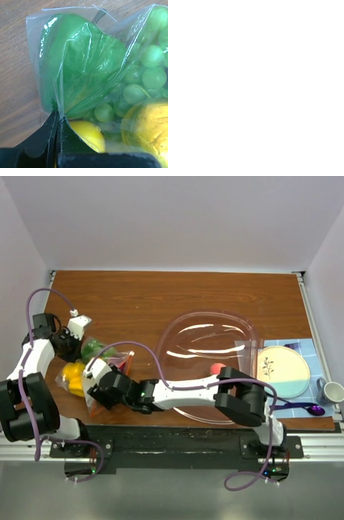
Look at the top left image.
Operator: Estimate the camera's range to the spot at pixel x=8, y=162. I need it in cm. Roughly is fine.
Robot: About 3 cm from the camera.
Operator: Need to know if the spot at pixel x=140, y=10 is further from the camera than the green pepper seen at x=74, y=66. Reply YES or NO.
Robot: YES
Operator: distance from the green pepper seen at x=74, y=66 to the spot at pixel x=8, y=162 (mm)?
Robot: 114 mm or so.
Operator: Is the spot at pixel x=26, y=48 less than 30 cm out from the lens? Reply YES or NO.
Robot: YES
